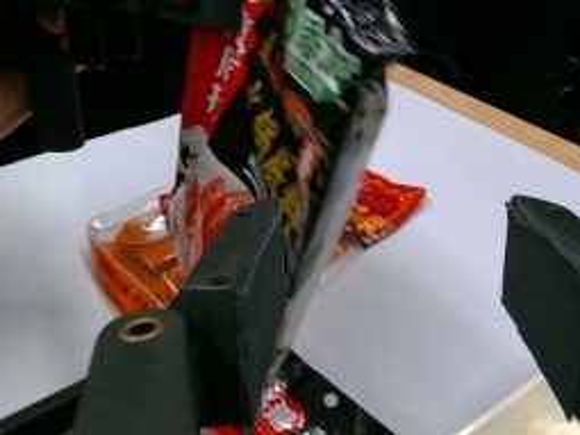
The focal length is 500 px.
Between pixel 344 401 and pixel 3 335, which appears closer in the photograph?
pixel 344 401

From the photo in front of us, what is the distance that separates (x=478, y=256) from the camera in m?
0.379

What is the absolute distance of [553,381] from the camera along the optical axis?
0.078 m

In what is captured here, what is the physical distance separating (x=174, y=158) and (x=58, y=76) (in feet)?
0.874

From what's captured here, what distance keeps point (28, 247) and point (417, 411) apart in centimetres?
34.4

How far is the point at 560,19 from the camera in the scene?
4.688 feet

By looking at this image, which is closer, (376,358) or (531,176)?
(376,358)

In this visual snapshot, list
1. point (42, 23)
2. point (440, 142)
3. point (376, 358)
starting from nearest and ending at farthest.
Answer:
point (42, 23) < point (376, 358) < point (440, 142)

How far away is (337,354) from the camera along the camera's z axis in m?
0.326

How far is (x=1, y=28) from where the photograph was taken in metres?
0.263

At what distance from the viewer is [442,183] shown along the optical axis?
1.502 feet

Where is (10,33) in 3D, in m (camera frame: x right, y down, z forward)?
(-0.140, -0.094, 0.265)

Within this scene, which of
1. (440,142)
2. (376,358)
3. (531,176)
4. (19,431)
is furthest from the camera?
(440,142)

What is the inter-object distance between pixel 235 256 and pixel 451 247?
1.121ft

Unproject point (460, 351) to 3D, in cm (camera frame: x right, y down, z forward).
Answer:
(11.2, 8.8, 31.4)

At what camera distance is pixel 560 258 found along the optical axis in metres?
0.074

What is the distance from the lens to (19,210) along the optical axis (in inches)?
19.13

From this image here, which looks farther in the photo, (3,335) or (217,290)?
(3,335)

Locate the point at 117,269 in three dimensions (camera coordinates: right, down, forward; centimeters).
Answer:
(-12.4, 3.8, 38.0)

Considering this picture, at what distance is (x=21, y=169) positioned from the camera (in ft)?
1.768

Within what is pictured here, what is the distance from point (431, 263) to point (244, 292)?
1.086 feet

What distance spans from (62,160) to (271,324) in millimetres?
523

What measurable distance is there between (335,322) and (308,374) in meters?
0.053
